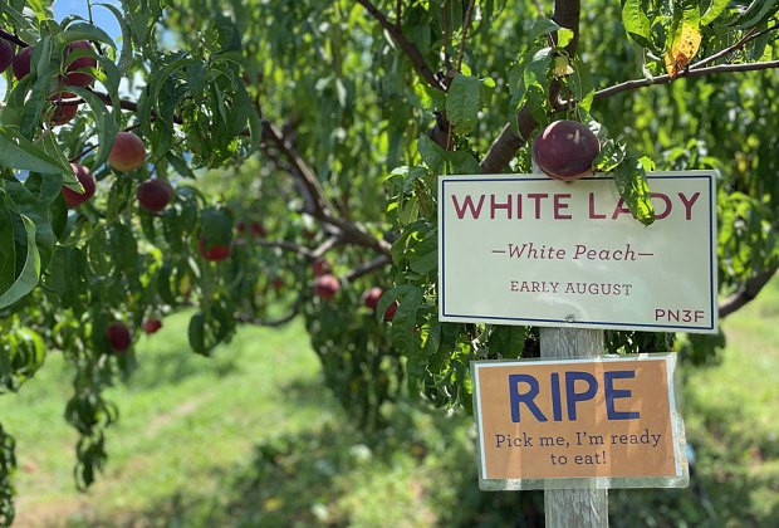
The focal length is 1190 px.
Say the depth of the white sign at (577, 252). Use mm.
1326 millimetres.

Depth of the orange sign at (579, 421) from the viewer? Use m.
1.335 metres.

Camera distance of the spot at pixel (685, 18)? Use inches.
49.4 inches.

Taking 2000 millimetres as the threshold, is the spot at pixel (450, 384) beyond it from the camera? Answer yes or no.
No.

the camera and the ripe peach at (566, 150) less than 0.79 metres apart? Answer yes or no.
No.

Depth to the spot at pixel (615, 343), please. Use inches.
55.8 inches.

